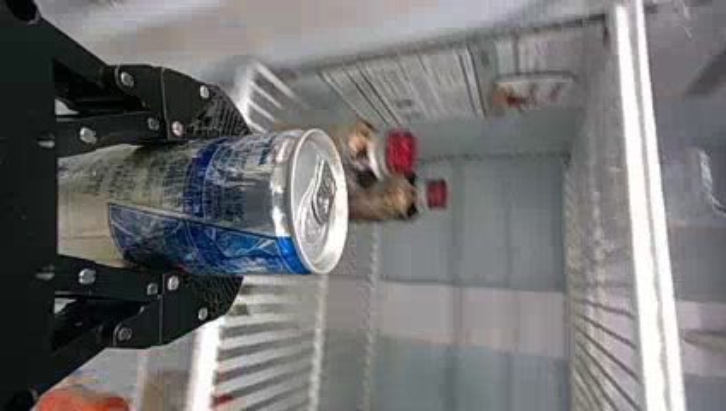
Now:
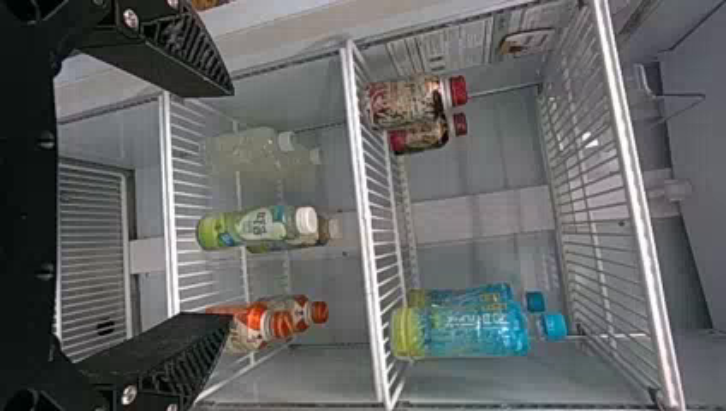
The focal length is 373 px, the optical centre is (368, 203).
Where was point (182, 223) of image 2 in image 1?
hidden
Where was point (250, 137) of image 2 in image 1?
hidden
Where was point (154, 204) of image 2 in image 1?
hidden
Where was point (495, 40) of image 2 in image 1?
[483, 84]
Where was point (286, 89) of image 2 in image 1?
hidden
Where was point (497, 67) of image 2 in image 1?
[499, 124]
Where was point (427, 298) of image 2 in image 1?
out of view
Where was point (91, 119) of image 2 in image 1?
hidden
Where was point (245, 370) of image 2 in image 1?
out of view
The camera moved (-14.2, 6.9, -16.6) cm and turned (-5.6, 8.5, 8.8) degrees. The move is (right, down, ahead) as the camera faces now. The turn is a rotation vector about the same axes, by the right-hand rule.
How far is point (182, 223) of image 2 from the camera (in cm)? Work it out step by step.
In image 1: hidden, so can't triangulate
Depth by eye ≈ 56.1 cm
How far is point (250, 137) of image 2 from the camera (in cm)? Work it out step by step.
In image 1: hidden, so can't triangulate
Depth by eye ≈ 57.0 cm
